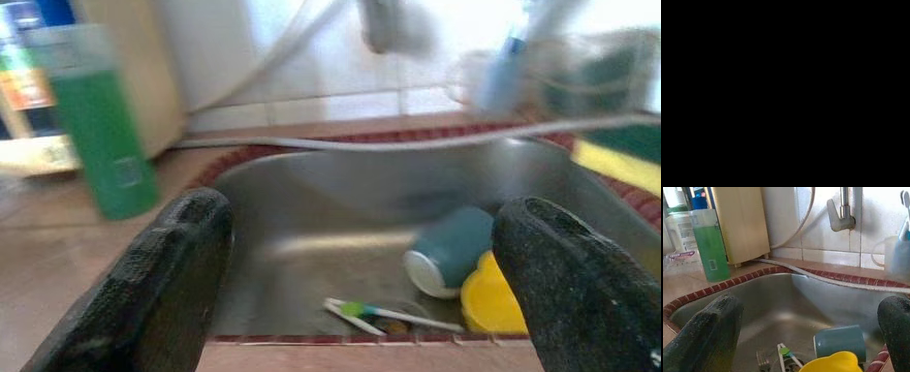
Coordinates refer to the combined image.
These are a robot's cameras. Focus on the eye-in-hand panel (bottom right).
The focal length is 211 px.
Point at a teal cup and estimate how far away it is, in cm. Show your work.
Location: (839, 340)
Edges: (814, 350), (865, 343)
Span in pixels = √((865 - 814)² + (350 - 343)²) = 51 px
Physical span ≈ 9.8 cm
Depth = focal length · physical span / span in pixels = 211 · 9.8 / 51 = 40.5 cm
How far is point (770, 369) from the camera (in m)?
0.47
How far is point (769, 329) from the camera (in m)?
0.60
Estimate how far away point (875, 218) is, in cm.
47.2
